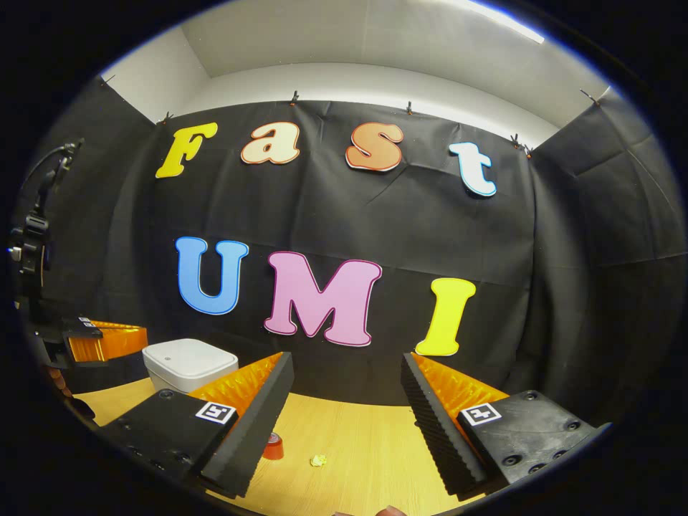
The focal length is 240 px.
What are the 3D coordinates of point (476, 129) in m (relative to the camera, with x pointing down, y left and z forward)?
(-0.640, -0.578, 0.731)

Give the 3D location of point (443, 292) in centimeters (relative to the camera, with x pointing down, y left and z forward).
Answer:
(12.5, -33.0, 70.1)

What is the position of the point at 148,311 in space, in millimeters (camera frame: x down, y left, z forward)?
(257, 850, 706)

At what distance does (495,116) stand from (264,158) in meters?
1.219

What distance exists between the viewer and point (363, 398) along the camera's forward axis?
2.338ft

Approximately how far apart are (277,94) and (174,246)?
3.117 feet

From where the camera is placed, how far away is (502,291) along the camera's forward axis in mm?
682

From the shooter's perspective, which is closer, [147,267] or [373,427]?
[373,427]

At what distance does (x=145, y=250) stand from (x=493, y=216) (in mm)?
1410

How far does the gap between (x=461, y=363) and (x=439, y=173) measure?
783 millimetres

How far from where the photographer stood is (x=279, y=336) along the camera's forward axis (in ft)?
2.460

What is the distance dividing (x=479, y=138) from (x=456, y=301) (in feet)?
2.521

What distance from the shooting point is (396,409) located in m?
0.705

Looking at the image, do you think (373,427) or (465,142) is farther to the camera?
(465,142)

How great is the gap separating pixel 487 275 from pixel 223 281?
3.031 feet

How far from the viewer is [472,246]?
701 millimetres

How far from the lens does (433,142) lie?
73.0 centimetres

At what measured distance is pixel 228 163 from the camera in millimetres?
742

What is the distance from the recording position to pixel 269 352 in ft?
2.479

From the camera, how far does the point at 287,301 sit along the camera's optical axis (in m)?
0.748

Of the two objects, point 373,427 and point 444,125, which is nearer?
point 373,427
